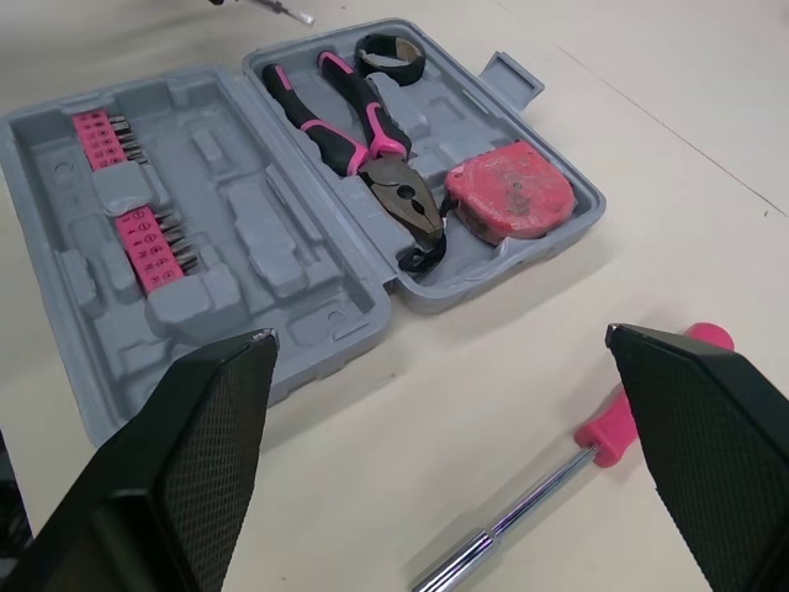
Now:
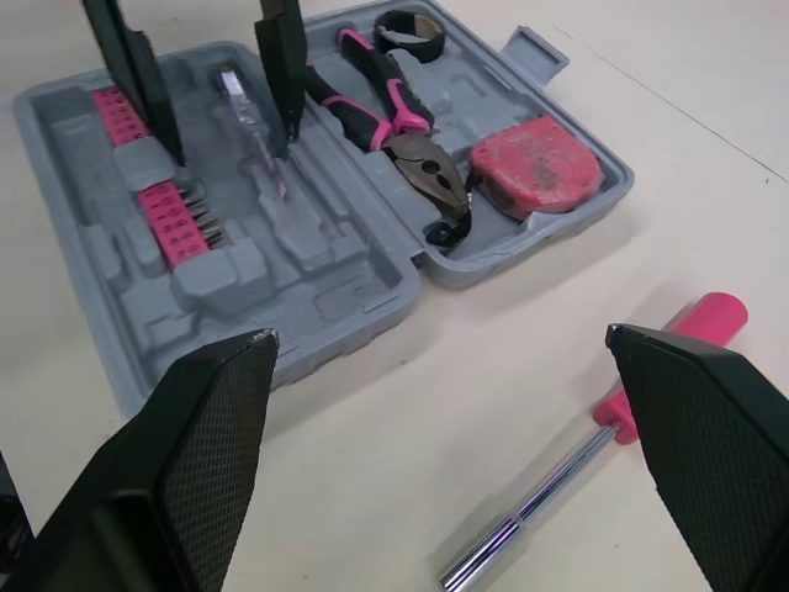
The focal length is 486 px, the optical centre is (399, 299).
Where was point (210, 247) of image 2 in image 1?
[184, 273]
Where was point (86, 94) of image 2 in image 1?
[67, 117]
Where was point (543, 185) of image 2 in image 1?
[516, 211]
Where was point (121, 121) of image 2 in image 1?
[100, 145]
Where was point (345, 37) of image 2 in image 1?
[326, 60]
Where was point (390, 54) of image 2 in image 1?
[369, 78]
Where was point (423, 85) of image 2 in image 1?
[401, 109]
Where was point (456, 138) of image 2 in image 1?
[433, 163]
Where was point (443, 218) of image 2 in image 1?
[416, 244]
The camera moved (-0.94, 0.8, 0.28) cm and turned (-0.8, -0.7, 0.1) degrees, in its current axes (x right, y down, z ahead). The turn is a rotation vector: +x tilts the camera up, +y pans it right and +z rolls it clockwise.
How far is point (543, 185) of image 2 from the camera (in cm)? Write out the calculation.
Match in image 1: (516, 211)
Lens distortion: small
With the camera's turn undone = (516, 211) rotated by (0.8, 0.7, -0.1) degrees = (522, 203)
Disparity in x = 522 - 543 = -21 px
Pixels from centre = 522 - 399 = 123 px
Depth = (focal length · move right - pixels from centre · move ahead) / disparity = (486 · (-0.94) - 123 · 0.28) / (-21) = (-456.84 - 34.44) / (-21) = -491.28 / (-21) = 23.4 cm
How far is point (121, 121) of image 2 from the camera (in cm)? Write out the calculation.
Match in image 1: (100, 145)
Lens distortion: small
With the camera's turn undone = (100, 145) rotated by (0.8, 0.7, -0.1) degrees = (107, 139)
Disparity in y = 139 - 121 = 18 px
Pixels from centre = 139 - 299 = -160 px
Depth = (focal length · move down - pixels from centre · move ahead) / disparity = (486 · 0.8 - (-160) · 0.28) / 18 = (388.8 - (-44.8)) / 18 = 433.6 / 18 = 24.1 cm
